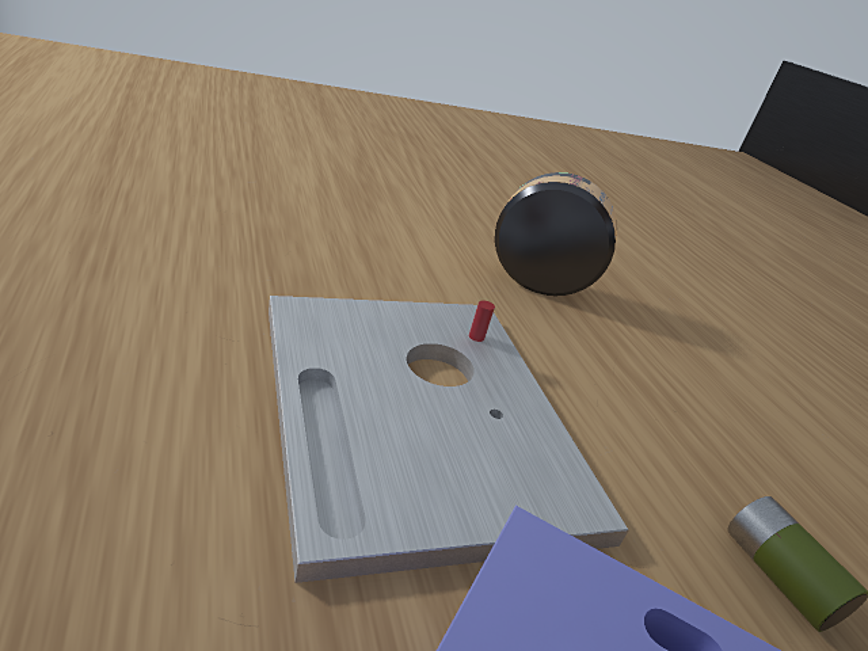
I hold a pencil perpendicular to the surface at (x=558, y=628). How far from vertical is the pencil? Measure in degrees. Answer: 0°
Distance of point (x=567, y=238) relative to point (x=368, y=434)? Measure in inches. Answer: 9 in
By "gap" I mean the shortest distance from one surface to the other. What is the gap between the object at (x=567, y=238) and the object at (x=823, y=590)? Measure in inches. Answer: 8 in
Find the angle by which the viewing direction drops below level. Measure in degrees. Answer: 32°
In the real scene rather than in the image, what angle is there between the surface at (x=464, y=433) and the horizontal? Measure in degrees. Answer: 0°
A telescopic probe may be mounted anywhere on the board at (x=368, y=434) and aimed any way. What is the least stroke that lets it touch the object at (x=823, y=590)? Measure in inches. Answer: 2 in
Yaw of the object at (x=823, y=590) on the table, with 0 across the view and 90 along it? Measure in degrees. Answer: 67°
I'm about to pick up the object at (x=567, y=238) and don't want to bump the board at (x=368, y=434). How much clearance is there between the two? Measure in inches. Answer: 2 in
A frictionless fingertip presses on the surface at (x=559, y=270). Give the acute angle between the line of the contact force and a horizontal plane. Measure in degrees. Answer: 0°
